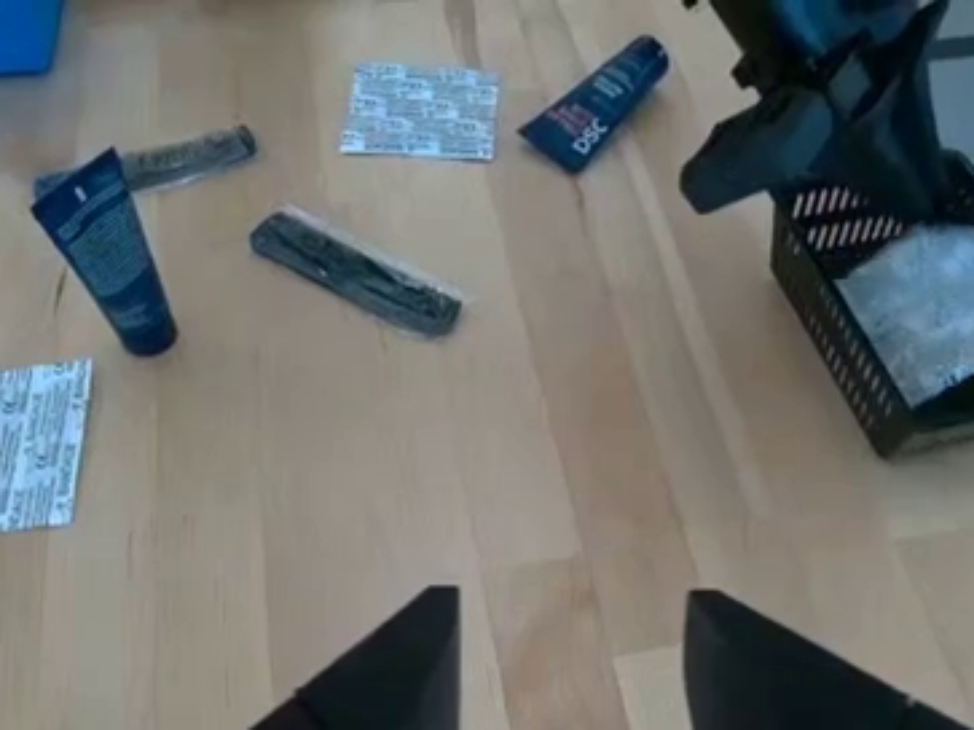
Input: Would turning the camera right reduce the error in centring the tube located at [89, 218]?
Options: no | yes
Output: no
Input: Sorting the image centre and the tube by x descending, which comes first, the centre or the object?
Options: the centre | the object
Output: the centre
